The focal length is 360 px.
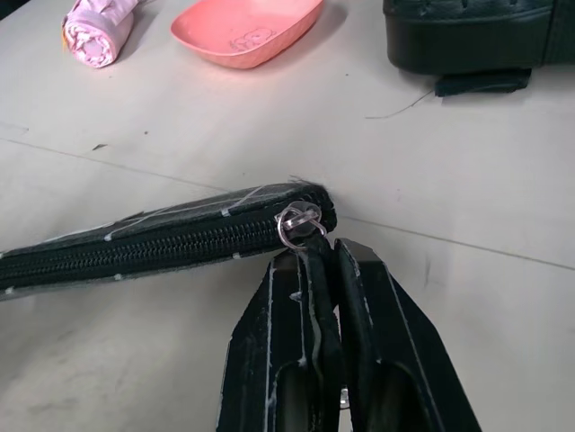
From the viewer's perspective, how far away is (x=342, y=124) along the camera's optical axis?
26.5 centimetres

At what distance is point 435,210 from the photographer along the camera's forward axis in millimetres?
206

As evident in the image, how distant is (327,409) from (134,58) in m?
0.432

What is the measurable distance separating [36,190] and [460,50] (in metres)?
0.340

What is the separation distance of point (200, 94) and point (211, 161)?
9.2 cm

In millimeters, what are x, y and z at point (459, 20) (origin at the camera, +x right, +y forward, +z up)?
(105, 207, 117)

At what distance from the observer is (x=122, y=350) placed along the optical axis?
197 millimetres

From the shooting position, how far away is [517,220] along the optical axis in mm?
192

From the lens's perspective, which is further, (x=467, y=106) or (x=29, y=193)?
(x=29, y=193)

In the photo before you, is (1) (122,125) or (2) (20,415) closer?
(2) (20,415)

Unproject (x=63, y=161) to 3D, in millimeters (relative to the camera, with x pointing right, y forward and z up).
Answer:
(-196, 310, 49)

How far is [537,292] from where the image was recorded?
0.169m

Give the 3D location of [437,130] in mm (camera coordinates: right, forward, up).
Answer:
(107, 242, 59)

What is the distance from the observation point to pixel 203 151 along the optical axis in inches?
11.04

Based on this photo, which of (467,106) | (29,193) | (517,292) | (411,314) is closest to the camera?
(411,314)

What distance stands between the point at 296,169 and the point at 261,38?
173 mm

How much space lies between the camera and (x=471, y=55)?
0.718ft

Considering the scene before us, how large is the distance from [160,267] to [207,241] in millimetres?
19

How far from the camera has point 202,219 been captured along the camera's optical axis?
0.330ft

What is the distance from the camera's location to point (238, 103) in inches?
12.01

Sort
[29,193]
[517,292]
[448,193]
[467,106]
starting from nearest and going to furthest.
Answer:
1. [517,292]
2. [448,193]
3. [467,106]
4. [29,193]
